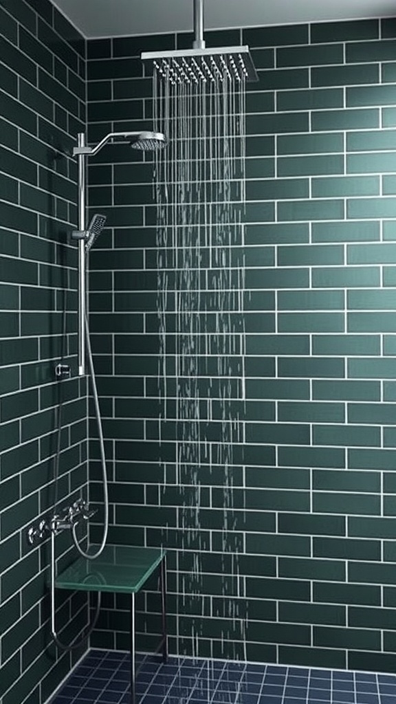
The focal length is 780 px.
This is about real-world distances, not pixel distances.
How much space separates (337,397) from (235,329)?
1.57 feet

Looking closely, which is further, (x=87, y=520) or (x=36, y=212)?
(x=87, y=520)

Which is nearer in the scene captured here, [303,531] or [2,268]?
[2,268]

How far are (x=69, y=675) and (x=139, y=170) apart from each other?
201 cm

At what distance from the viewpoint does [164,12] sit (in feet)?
9.68

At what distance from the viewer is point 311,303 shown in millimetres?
3049

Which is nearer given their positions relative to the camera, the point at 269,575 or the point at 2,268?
the point at 2,268

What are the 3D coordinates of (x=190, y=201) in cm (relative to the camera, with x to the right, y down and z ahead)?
(-3, -60, 312)

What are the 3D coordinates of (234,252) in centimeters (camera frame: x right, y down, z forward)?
(15, -39, 311)

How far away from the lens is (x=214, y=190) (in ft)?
10.2

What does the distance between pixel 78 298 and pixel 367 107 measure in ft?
4.39

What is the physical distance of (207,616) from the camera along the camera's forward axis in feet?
10.4

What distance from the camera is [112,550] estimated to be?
3162 millimetres

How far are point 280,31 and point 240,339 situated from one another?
121 cm

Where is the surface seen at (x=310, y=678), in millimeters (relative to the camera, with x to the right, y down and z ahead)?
(432, 1252, 3004)

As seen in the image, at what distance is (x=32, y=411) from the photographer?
2.69m

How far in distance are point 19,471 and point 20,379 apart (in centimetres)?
30

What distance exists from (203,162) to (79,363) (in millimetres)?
938

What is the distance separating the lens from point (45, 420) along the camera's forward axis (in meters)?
2.80

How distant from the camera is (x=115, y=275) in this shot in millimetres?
3223

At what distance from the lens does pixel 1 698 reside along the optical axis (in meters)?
2.44
